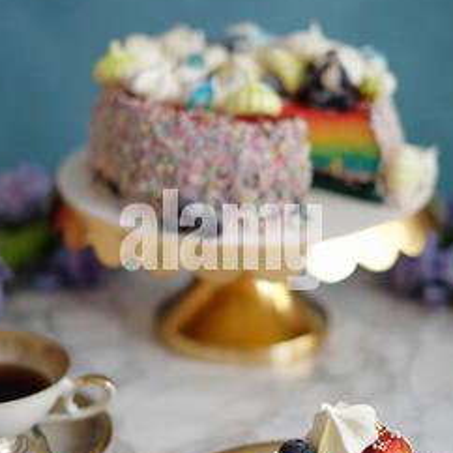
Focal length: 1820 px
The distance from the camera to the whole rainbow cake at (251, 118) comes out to 1.2 m.
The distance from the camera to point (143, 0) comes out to 1.4 m.
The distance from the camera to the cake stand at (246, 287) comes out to 1.2 m.
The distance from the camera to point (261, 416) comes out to 1.1 m.
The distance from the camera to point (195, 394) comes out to 1.2 m.
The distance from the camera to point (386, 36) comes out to 1.4 m.
